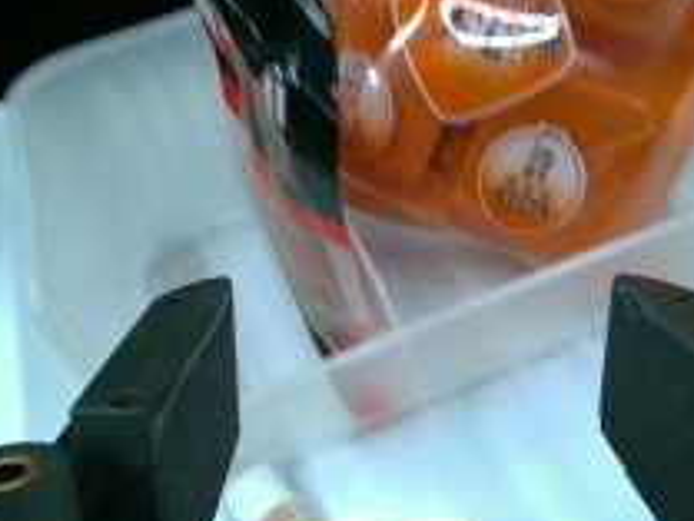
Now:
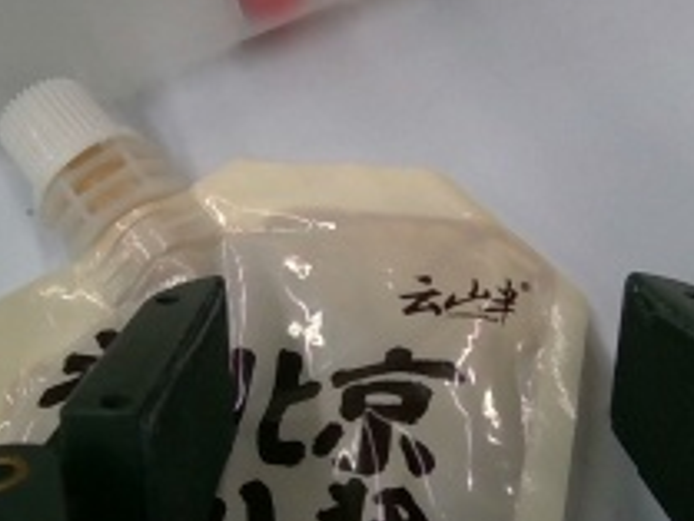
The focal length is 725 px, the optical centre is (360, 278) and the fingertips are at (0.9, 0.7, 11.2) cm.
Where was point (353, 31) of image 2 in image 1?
[416, 420]
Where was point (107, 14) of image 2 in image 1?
[287, 430]
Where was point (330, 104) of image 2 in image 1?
[404, 468]
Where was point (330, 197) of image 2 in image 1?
out of view
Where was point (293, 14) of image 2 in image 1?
[383, 415]
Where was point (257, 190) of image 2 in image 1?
out of view
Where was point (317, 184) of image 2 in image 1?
out of view
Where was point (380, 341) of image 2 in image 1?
out of view
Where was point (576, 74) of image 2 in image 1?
[549, 453]
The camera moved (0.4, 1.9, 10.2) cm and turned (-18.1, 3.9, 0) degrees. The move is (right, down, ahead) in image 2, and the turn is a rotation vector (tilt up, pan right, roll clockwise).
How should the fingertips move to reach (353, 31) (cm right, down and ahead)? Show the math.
In image 1: (416, 420)
Lens distortion: small
Without the rotation = (416, 420) rotated by (18.1, -3.9, 0) degrees = (366, 189)
Disparity in y = 189 − 31 = 158 px
Pixels from centre = 189 − 278 = -89 px
Depth = (focal length × move down − pixels from centre × move ahead) ÷ disparity = (725 × 1.9 − (-89) × 10.2) ÷ 158 = (1377.5 − (-907.8)) ÷ 158 = 2285.3 ÷ 158 = 14.5 cm
Right of the camera = (x − centre x) × depth ÷ focal length = (353 − 360) × 14.5 ÷ 725 = -0.1 cm
Down from the camera = (y − centre y) × depth ÷ focal length = (31 − 278) × 14.5 ÷ 725 = -4.9 cm
Offset = (right, down, depth) − fingertips = (-0.1, -4.9, 14.5) − (0.9, 0.7, 11.2) = (-1.0, -5.6, 3.3) cm
Between the fingers? no
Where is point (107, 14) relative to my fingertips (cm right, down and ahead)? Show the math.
In image 1: (287, 430)
Lens distortion: small
Without the rotation = (287, 430) rotated by (18.1, -3.9, 0) degrees = (238, 199)
Disparity in y = 199 − 14 = 185 px
Pixels from centre = 199 − 278 = -79 px
Depth = (focal length × move down − pixels from centre × move ahead) ÷ disparity = (725 × 1.9 − (-79) × 10.2) ÷ 185 = (1377.5 − (-805.8)) ÷ 185 = 2183.3 ÷ 185 = 11.8 cm
Right of the camera = (x − centre x) × depth ÷ focal length = (107 − 360) × 11.8 ÷ 725 = -4.1 cm
Down from the camera = (y − centre y) × depth ÷ focal length = (14 − 278) × 11.8 ÷ 725 = -4.3 cm
Offset = (right, down, depth) − fingertips = (-4.1, -4.3, 11.8) − (0.9, 0.7, 11.2) = (-5.0, -5.0, 0.6) cm
Between the fingers? no
